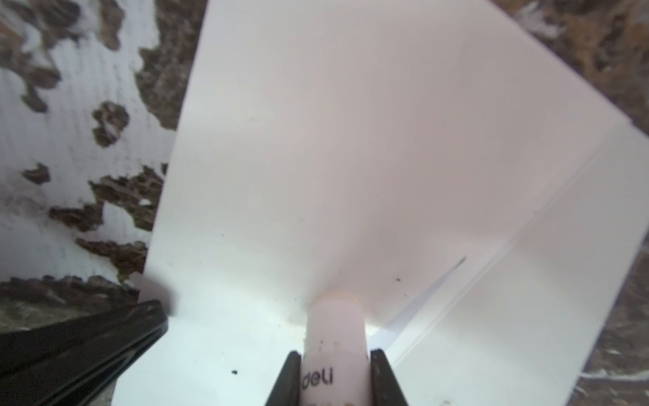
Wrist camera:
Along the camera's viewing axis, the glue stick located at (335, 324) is 3.6 in out.
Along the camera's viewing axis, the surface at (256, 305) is 4.2 in out.
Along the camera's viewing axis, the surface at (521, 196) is 3.1 in out.
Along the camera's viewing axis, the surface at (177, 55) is 2.7 in out.
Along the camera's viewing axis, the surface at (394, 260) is 3.7 in out.
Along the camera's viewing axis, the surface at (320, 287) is 4.0 in out.
